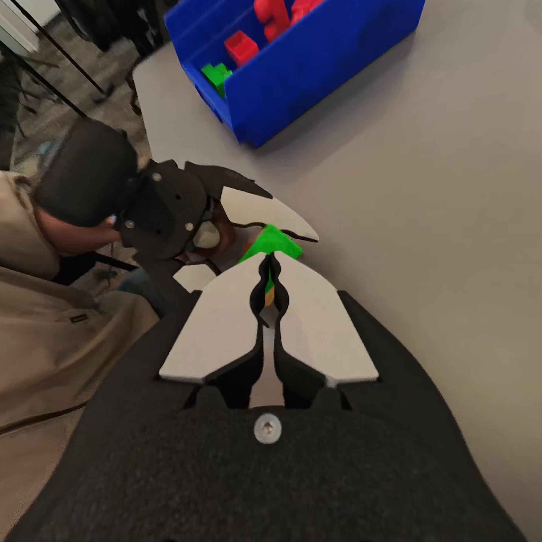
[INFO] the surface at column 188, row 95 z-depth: 42.3 centimetres
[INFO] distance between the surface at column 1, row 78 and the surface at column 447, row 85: 483.5 centimetres
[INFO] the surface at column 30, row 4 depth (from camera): 287.9 centimetres
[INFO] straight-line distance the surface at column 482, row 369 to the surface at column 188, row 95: 57.3 centimetres
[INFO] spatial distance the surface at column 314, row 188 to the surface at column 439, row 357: 21.7 centimetres
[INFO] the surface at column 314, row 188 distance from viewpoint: 28.3 centimetres
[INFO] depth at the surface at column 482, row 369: 18.4 centimetres
